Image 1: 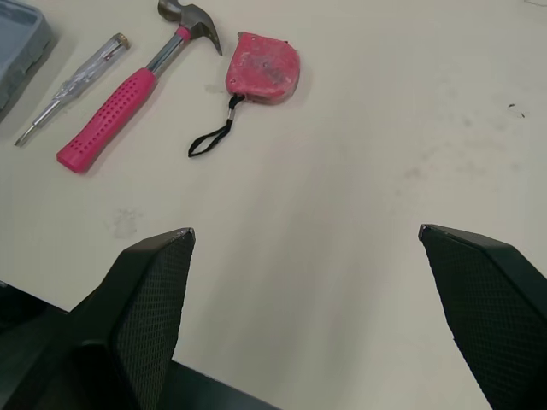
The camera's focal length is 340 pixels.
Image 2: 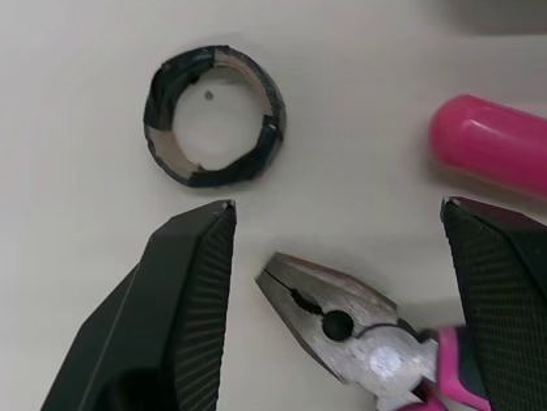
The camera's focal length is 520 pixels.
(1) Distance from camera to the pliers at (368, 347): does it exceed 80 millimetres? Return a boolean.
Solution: true
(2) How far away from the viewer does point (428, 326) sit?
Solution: 154 millimetres
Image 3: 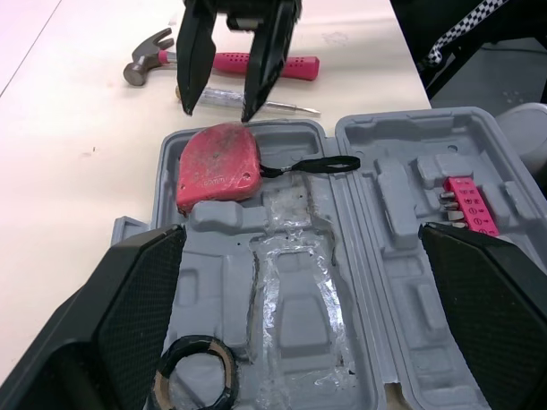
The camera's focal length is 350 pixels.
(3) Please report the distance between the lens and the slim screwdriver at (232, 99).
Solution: 313 millimetres
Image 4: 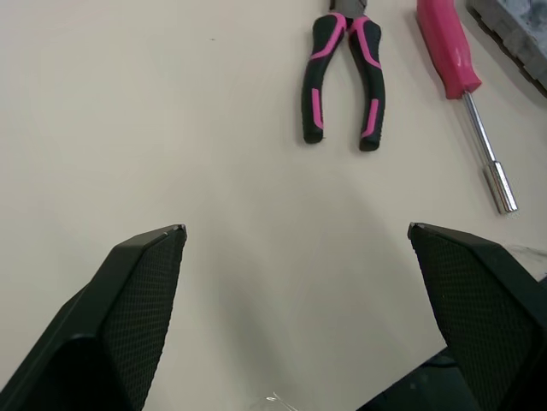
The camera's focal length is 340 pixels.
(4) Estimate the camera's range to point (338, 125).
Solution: 211 millimetres
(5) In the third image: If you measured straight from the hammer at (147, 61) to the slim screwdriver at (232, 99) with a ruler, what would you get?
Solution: 102 millimetres
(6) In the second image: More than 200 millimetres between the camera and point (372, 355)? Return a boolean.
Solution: false
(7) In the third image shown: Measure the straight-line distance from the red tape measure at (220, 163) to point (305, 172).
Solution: 60 millimetres
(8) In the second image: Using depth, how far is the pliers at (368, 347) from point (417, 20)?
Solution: 97 millimetres
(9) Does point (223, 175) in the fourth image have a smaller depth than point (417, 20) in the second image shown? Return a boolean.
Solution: false
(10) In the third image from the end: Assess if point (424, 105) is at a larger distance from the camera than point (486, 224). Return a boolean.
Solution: true
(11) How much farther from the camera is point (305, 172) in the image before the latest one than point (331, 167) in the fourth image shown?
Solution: 53 millimetres
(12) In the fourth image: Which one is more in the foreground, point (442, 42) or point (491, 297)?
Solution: point (491, 297)
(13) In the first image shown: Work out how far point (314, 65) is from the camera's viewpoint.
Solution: 301 millimetres
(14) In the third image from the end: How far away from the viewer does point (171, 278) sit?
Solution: 71 millimetres
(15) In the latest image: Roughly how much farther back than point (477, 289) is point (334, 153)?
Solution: 135 millimetres
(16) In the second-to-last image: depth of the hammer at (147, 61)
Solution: 342 millimetres
